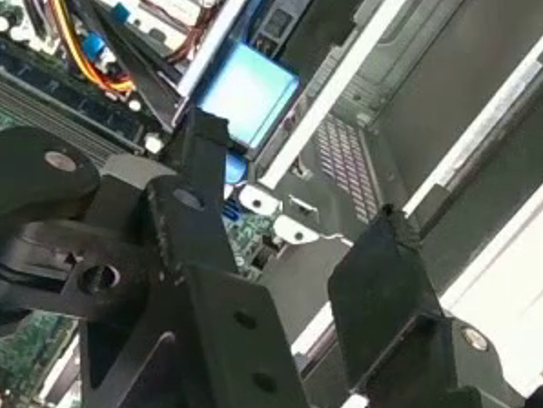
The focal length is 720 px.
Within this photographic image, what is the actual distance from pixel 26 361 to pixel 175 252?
38.3 centimetres

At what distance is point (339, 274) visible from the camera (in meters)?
0.16

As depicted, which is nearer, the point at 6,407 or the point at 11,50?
the point at 11,50

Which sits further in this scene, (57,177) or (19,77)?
(19,77)

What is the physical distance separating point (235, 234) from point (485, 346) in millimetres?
282

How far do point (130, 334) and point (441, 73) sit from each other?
24.7cm

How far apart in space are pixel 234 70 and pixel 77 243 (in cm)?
12.3

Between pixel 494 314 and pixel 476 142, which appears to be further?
pixel 494 314

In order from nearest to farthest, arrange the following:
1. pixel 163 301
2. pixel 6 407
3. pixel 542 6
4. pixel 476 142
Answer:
pixel 163 301 < pixel 476 142 < pixel 542 6 < pixel 6 407

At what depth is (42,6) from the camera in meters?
0.30

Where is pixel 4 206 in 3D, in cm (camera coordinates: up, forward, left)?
(0.0, 9.3, 3.5)

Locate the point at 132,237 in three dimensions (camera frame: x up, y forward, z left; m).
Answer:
(-0.005, 0.115, 0.022)

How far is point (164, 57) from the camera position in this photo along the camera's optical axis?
311 millimetres

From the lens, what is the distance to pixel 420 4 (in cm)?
36.1

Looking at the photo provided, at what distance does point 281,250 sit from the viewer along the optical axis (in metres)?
0.39

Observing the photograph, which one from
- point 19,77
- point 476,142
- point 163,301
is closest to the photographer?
point 163,301

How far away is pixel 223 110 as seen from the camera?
0.22 meters

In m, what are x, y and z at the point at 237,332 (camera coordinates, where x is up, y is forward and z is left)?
(-0.015, 0.086, 0.004)

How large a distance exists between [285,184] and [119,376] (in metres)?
0.15

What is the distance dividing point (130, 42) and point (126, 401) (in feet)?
0.75

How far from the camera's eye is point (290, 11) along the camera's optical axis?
21.5cm

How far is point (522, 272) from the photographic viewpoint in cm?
43.7

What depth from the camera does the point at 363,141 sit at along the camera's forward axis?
1.176 feet
